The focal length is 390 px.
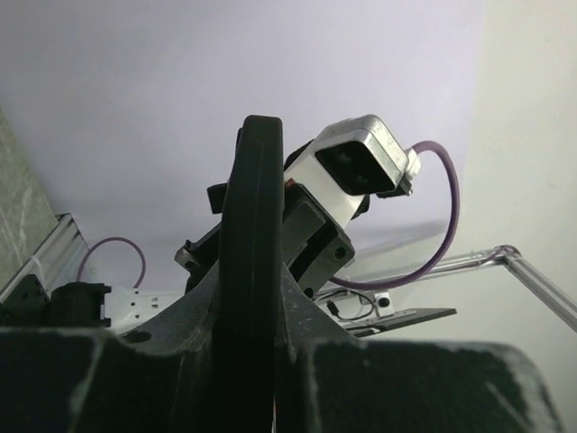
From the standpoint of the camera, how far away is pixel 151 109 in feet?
2.263

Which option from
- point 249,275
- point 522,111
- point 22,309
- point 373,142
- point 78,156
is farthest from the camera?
point 522,111

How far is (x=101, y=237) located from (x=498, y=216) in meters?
0.980

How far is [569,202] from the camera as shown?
106.4cm

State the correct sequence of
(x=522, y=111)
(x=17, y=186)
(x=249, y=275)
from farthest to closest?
(x=522, y=111) > (x=17, y=186) > (x=249, y=275)

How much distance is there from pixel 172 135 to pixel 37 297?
0.355 m

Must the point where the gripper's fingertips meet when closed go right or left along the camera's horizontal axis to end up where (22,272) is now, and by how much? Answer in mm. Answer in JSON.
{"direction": "left", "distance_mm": 404}

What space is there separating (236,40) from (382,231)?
55.3 cm

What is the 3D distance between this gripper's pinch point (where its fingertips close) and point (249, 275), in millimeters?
64

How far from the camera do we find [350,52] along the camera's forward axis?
0.719 metres

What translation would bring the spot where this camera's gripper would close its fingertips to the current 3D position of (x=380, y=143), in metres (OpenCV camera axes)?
(0.065, -0.059, 0.073)

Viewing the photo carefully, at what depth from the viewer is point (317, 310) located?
0.306ft

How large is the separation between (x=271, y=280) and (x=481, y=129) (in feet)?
3.139

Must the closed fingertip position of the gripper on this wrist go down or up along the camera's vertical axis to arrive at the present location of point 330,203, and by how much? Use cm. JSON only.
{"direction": "up", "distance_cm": 2.7}

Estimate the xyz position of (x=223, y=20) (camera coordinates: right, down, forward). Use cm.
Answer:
(-10.9, -32.5, 64.0)

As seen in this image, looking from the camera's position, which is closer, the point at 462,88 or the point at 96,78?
the point at 96,78

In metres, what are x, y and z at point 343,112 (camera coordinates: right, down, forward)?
(0.107, -0.205, 0.775)

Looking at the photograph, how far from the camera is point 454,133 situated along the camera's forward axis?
862 mm

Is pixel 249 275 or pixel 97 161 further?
pixel 97 161

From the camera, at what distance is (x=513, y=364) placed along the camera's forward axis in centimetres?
3.4

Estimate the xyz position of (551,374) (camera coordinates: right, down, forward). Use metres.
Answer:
(0.959, 0.579, 1.447)

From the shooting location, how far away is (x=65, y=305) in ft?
1.622

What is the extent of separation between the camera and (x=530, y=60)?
0.844 meters

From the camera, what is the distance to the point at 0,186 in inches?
22.86

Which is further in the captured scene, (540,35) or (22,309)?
(540,35)

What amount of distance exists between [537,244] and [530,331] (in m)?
0.357

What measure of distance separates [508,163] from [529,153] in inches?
2.19
